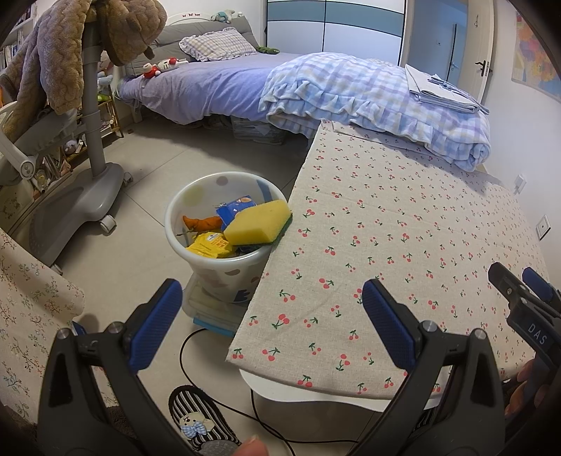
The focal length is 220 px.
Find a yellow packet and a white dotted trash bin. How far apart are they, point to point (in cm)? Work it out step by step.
Yellow packet: pixel (209, 246), depth ≈ 31.5 cm
White dotted trash bin: pixel (182, 210), depth ≈ 33.8 cm
Gap across the image ≈ 7.6 cm
Depth gap = 33.8 - 31.5 = 2.3 cm
Total distance = √(gap across the image² + depth gap²) = √(7.6² + 2.3²) = 7.9 cm
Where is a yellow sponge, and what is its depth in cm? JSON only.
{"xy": [258, 228], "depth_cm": 25.4}
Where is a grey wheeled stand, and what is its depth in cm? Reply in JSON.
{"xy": [88, 182], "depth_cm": 67.5}
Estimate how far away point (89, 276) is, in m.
0.52
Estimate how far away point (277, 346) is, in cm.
17.9
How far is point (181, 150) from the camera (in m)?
1.02
